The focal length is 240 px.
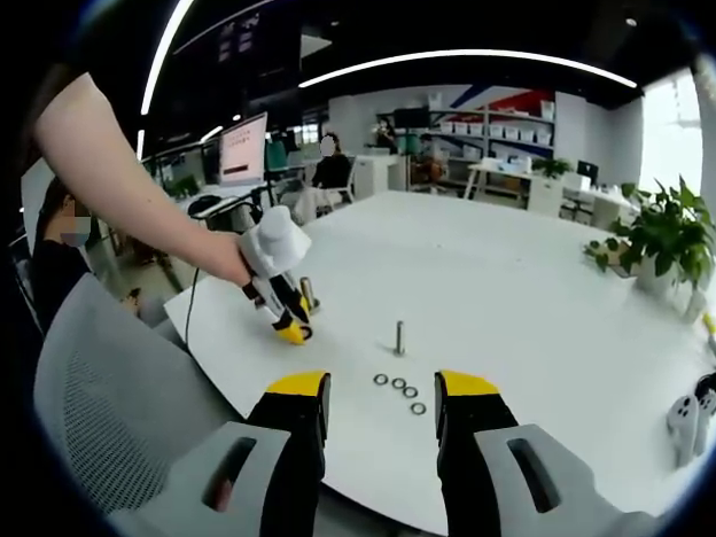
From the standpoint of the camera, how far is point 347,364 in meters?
0.32

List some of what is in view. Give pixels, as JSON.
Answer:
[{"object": "potted plant", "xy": [666, 239]}, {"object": "grey mesh chair", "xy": [92, 382]}]

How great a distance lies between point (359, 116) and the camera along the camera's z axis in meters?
5.59

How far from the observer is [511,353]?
0.964ft

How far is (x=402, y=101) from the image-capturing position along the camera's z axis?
15.997 ft

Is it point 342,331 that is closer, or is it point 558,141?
point 342,331

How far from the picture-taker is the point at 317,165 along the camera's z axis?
8.469ft

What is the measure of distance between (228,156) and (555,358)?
1180 millimetres

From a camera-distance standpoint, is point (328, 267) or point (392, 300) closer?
point (392, 300)

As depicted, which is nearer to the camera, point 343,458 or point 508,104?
point 343,458

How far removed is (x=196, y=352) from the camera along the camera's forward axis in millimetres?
345

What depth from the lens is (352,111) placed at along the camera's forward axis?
5.64m

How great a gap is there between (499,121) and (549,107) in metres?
1.23

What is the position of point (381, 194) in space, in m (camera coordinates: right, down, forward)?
(0.122, -0.393, 1.243)

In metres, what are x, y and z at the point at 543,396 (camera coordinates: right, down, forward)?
(0.241, 0.171, 0.216)

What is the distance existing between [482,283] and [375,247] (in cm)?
30.5

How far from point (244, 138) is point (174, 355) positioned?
765 mm

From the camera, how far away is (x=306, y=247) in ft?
1.00
